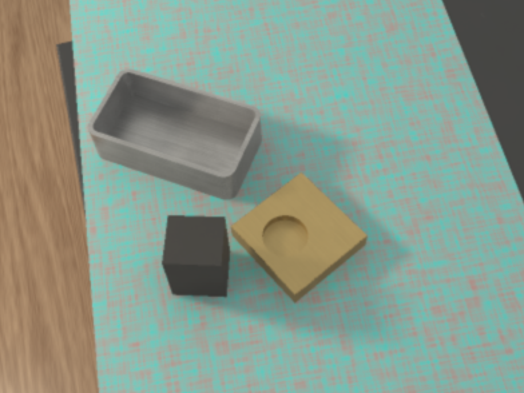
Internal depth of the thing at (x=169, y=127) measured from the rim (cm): 3.2 centimetres
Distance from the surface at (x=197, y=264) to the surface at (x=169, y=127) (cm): 15.6 centimetres
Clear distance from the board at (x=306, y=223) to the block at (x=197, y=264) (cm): 0.9 centimetres
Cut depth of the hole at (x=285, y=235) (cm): 0.8 centimetres
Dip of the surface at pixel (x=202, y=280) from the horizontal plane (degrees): 90 deg
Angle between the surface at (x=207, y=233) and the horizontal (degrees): 0 deg
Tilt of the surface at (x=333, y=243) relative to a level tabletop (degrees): 0 deg
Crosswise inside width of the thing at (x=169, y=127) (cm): 6.0 centimetres
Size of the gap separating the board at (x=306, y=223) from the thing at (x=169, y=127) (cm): 2.4 centimetres
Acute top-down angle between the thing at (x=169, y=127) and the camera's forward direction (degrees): 66 deg
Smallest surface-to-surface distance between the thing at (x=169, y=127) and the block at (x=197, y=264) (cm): 4.3 centimetres
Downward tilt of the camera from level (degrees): 61 deg
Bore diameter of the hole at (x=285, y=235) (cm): 3.3 centimetres
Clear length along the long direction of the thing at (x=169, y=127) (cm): 11.5 centimetres
